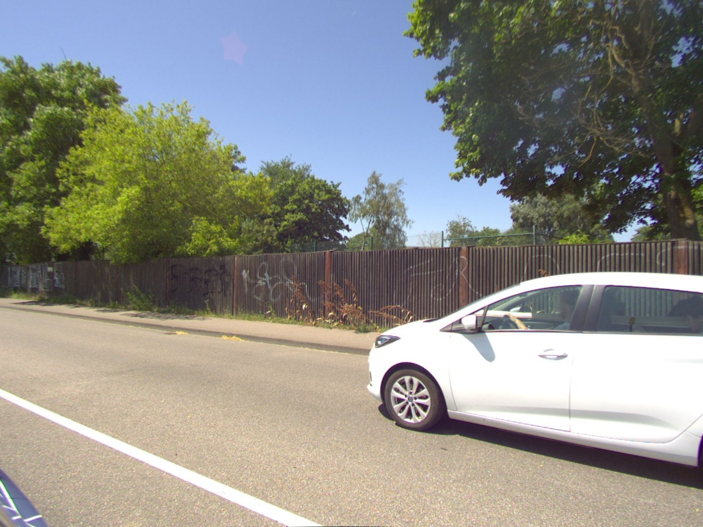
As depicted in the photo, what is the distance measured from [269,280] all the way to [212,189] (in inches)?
221

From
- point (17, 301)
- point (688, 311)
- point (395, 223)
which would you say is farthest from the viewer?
point (395, 223)

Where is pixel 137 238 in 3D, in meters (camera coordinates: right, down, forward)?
(-7.98, -0.92, 16.24)

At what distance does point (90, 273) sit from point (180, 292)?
737 cm

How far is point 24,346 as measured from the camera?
9.50 meters

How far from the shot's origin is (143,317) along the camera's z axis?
49.4 feet

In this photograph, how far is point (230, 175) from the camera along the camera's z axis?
19.3 metres

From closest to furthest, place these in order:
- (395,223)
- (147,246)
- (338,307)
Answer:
(338,307), (147,246), (395,223)

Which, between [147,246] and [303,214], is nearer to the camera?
[147,246]

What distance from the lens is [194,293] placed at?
16.0 meters

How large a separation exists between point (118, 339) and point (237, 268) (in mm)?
4588

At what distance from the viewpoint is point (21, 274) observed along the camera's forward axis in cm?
2650

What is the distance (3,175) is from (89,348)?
55.9 feet

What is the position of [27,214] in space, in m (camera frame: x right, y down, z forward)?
(-14.07, -2.07, 18.78)

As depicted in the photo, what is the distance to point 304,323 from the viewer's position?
12602 millimetres

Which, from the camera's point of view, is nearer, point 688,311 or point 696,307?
point 696,307

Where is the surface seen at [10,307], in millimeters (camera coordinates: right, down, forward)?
(-15764, 1980, 20044)

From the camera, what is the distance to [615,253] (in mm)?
8429

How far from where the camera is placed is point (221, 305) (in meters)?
15.1

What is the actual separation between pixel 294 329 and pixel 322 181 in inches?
2266

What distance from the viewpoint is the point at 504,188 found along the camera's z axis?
1835 cm

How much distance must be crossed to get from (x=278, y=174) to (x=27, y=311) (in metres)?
53.8

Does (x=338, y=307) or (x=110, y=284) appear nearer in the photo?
(x=338, y=307)
